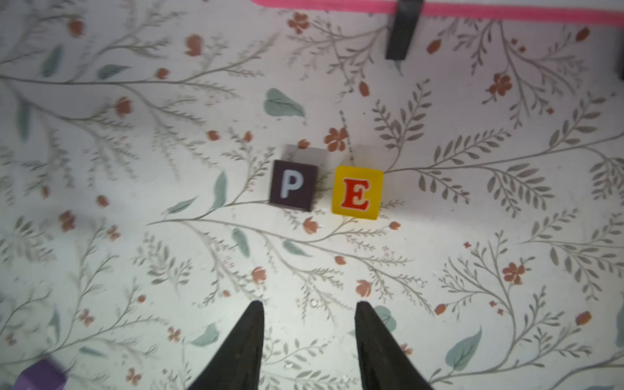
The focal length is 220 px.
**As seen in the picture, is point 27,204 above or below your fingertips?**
above

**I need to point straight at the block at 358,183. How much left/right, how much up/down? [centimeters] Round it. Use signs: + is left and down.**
(-3, -3)

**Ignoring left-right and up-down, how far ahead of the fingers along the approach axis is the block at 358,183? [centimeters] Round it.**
6

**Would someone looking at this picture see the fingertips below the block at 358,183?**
yes

